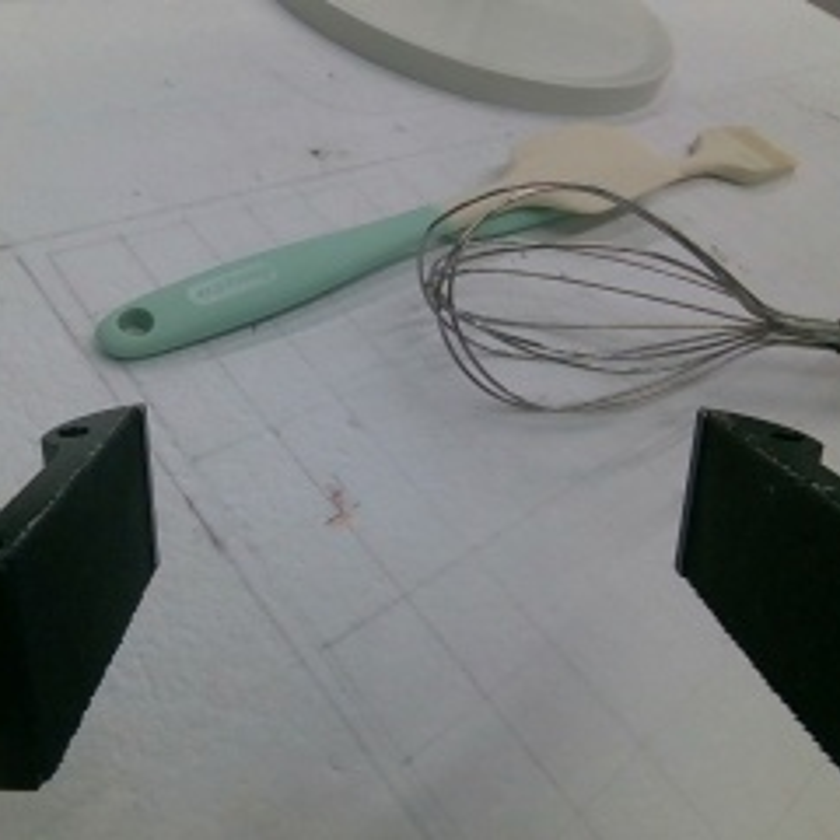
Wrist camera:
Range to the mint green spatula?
18.6 centimeters from the camera.
